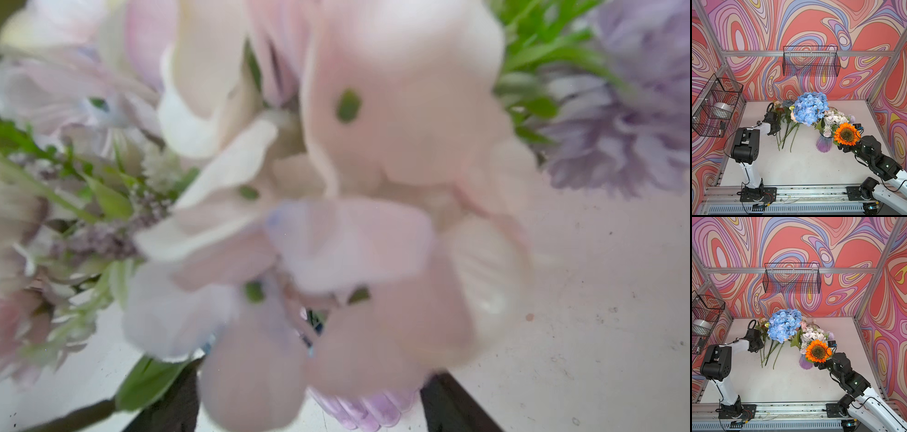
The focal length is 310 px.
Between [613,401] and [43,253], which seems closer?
[43,253]

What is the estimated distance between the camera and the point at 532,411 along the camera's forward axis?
0.900 feet

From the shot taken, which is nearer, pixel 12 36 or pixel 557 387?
pixel 12 36

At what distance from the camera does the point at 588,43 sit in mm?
68

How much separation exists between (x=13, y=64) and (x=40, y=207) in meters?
0.03

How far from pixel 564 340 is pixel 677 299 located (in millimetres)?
92

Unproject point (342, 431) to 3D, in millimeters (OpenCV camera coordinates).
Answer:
(-4, 190, 299)

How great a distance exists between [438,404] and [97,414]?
9.1cm

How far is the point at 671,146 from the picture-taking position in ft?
0.23

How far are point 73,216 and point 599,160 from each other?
0.13 metres

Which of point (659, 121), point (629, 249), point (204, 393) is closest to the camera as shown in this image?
point (204, 393)

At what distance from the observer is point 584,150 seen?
80mm

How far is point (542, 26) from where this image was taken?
0.07 meters

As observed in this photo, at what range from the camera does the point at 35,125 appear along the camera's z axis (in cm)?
7.0

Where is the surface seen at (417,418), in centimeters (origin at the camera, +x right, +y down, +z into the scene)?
(6.3, 16.9, 29.1)

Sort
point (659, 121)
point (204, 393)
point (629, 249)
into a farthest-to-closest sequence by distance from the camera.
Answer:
point (629, 249) → point (659, 121) → point (204, 393)

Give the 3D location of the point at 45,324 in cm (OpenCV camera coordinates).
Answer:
(-8.3, 2.8, 7.8)

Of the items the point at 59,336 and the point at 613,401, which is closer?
the point at 59,336

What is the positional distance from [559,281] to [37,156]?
386 mm

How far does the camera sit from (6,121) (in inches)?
2.74

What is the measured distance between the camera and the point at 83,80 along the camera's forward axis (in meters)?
0.06

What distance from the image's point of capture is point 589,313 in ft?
0.99

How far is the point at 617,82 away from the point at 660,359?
309mm
